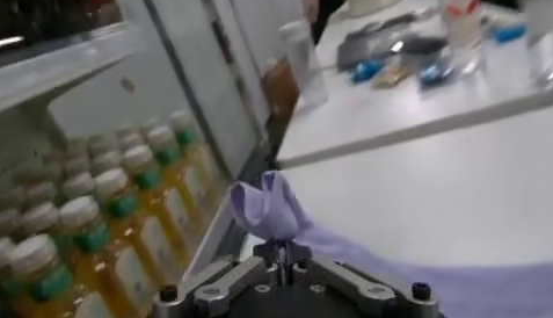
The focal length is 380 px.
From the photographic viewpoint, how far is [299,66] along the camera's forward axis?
88.8cm

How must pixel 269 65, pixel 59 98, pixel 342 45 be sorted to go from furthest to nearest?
pixel 269 65 > pixel 342 45 > pixel 59 98

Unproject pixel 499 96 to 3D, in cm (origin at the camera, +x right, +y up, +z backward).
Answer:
(35.1, 9.8, -60.9)

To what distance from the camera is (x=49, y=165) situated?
2.117 ft

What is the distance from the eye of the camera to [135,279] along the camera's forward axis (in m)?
0.48

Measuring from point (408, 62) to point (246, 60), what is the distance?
81.69 inches

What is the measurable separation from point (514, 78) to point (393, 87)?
23.0 centimetres

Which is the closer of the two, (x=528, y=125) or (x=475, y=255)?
(x=475, y=255)

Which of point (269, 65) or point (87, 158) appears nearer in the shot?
point (87, 158)

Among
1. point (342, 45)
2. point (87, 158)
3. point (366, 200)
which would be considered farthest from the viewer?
point (342, 45)

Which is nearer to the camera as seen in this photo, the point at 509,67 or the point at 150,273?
the point at 150,273

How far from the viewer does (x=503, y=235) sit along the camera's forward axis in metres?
0.36

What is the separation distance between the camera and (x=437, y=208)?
42.8 cm

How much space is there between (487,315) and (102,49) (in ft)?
1.83

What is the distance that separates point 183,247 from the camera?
603 millimetres

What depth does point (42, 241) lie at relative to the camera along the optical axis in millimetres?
399

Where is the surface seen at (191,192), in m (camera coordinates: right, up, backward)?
(-0.148, -0.057, -0.660)

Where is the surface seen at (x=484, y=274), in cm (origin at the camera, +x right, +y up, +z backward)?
(17.5, -9.7, -32.7)

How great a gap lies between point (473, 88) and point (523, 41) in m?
0.23

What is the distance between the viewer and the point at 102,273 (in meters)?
0.45

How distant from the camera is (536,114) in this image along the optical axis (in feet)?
1.72

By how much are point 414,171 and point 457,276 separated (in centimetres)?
19.8

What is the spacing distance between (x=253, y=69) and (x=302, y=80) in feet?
6.98
